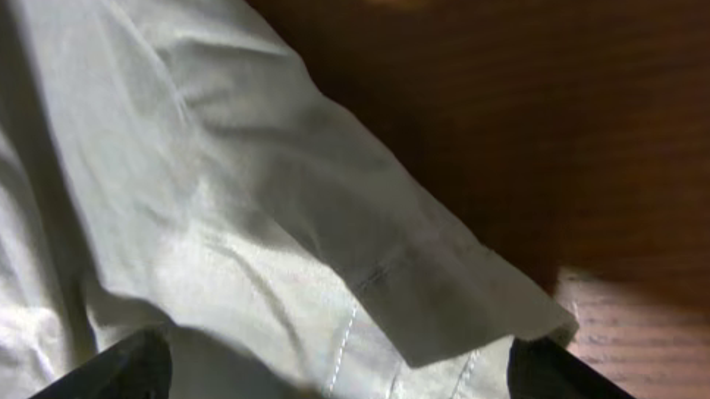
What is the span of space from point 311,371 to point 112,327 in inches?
2.89

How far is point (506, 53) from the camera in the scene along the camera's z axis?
0.111 m

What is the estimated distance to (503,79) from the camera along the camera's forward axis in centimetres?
11.2

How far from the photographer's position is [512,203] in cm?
11.7

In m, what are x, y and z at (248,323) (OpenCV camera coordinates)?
(-0.033, 0.039, 0.148)

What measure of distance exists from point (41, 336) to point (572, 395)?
168 mm

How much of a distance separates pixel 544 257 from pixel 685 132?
0.131 ft

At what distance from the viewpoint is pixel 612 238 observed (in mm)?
111

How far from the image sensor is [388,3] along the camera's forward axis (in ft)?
0.387

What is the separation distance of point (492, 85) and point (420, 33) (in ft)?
0.072

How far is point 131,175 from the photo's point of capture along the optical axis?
0.498ft

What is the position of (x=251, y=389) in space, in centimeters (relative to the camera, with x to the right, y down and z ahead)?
(-3.3, 6.1, 15.2)

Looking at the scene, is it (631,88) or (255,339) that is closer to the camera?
(631,88)

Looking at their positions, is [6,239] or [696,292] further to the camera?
[6,239]

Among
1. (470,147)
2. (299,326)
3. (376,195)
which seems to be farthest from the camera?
(299,326)

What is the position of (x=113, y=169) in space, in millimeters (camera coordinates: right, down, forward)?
(-80, -10, 155)

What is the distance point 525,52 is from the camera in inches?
4.31

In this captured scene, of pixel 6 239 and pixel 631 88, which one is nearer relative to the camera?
pixel 631 88

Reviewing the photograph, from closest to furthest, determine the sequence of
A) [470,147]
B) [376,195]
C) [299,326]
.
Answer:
[376,195]
[470,147]
[299,326]

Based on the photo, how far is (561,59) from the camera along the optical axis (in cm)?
10.7

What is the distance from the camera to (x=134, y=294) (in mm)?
164

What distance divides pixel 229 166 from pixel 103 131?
0.173 ft
